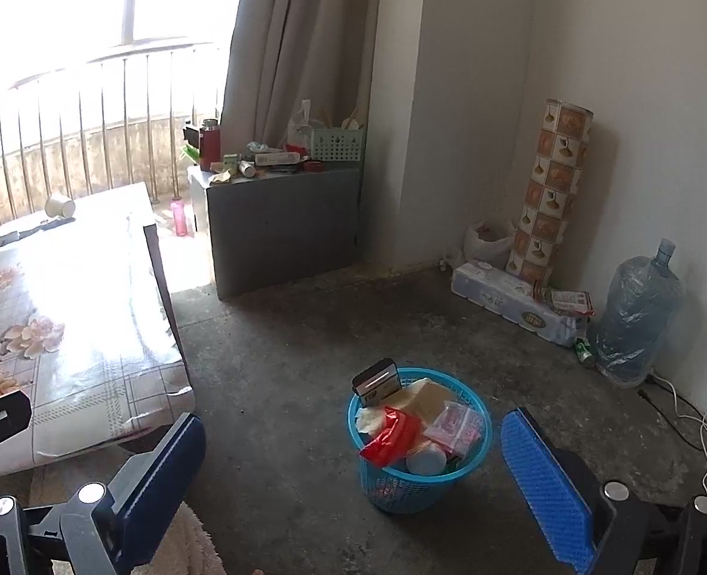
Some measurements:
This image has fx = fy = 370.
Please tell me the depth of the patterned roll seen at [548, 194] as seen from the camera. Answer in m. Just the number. 1.154
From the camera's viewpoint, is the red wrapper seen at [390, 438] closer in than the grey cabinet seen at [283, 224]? Yes.
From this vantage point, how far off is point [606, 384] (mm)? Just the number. 977
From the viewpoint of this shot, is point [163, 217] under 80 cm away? No.
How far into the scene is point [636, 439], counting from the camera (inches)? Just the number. 30.3
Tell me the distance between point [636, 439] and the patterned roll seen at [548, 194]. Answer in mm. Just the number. 871
